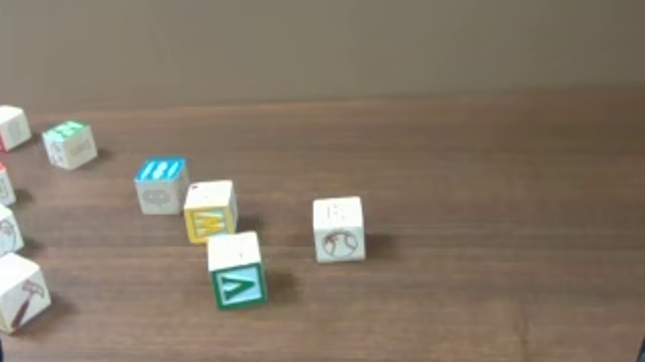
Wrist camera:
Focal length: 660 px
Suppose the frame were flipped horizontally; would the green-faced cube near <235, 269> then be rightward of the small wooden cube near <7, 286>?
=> no
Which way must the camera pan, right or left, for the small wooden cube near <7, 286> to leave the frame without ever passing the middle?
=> right
